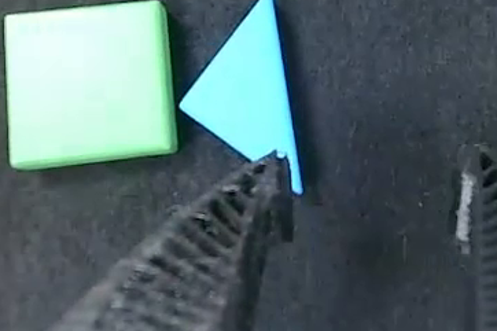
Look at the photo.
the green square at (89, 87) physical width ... 3.8cm
